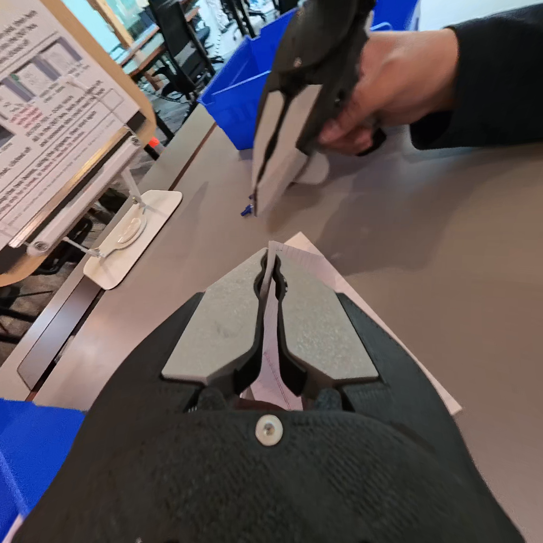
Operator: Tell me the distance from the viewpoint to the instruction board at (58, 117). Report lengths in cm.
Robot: Around 28.9 cm
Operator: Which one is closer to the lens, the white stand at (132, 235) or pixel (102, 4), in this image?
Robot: The white stand at (132, 235)
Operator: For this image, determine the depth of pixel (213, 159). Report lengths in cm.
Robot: Around 47.4 cm
